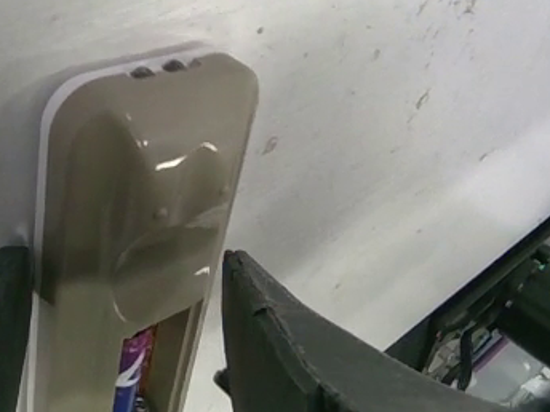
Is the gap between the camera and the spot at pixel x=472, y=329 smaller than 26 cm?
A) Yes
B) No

B)

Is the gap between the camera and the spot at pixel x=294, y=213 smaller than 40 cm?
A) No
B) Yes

B)

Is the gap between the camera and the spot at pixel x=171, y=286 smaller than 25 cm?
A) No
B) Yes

B)

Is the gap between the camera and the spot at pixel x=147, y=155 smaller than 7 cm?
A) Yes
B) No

B)

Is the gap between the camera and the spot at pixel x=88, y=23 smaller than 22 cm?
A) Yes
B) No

A)

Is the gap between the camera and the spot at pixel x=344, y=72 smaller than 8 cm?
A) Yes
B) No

B)

